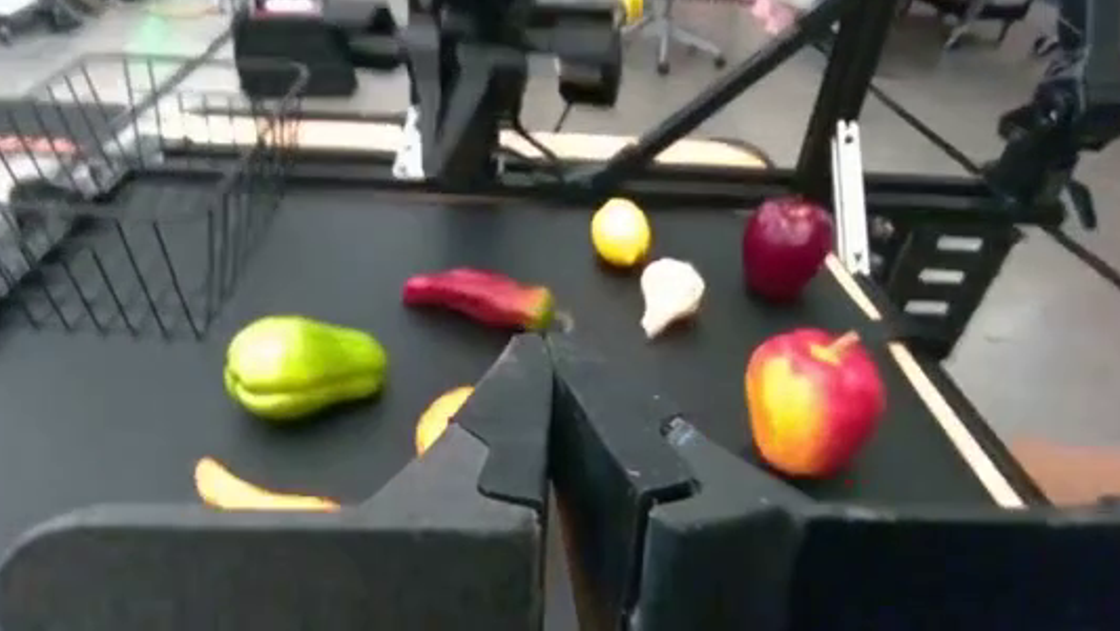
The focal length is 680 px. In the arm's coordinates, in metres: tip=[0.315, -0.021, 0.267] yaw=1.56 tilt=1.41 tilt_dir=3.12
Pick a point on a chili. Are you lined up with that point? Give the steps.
Chili: pixel (475, 301)
Going straight down, the gripper lands: below the picture
Offset right in the picture ≈ -0.007 m
Offset up in the picture ≈ 0.363 m
Picture right, in the arm's axes = (cos(yaw), sin(yaw)) = (cos(1.56), sin(1.56)) = (0.011, 1.000)
Picture up, in the arm's axes = (-sin(yaw), cos(yaw)) = (-1.000, 0.011)
Move = offset right * picture right + offset up * picture up = -0.007 * (0.011, 1.000) + 0.363 * (-1.000, 0.011) = (-0.363, -0.003) m
Target = tip + move = (0.315, -0.021) + (-0.363, -0.003) = (-0.048, -0.024) m
Distance to move = sqrt((-0.363)^2 + (-0.003)^2) = 0.363 m
Lined up (within 0.02 m)? 0.363 >= 0.02, so no
